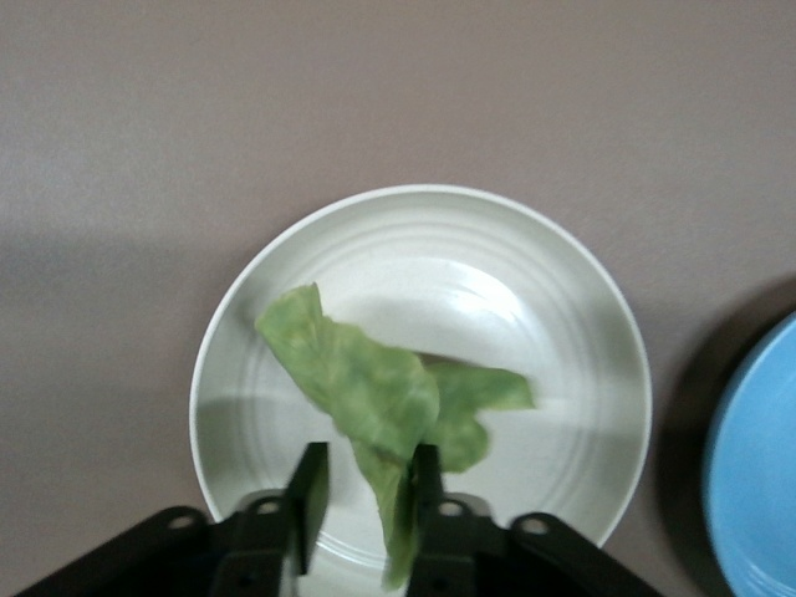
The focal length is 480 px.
How far is the blue plate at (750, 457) from my fingertips?
[A] 0.182 metres
[B] 0.310 metres
[A] 0.182 metres
